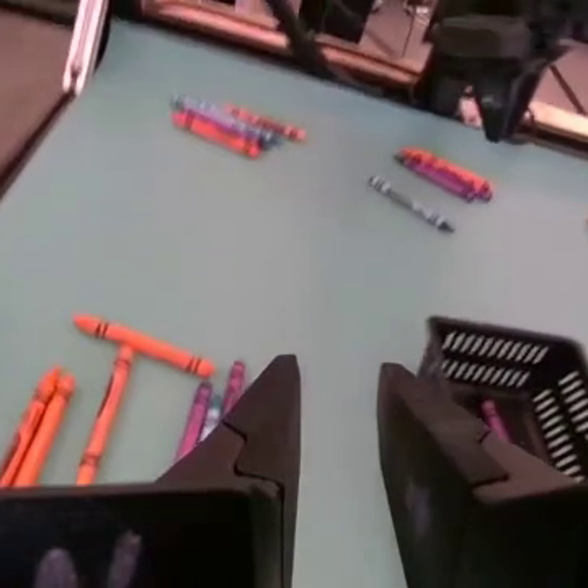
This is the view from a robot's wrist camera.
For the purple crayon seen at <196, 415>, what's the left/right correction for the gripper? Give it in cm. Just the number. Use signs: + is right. -6.6
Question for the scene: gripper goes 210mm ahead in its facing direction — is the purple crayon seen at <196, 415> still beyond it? No
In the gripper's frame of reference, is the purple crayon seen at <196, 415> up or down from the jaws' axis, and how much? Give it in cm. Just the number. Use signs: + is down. 11.4
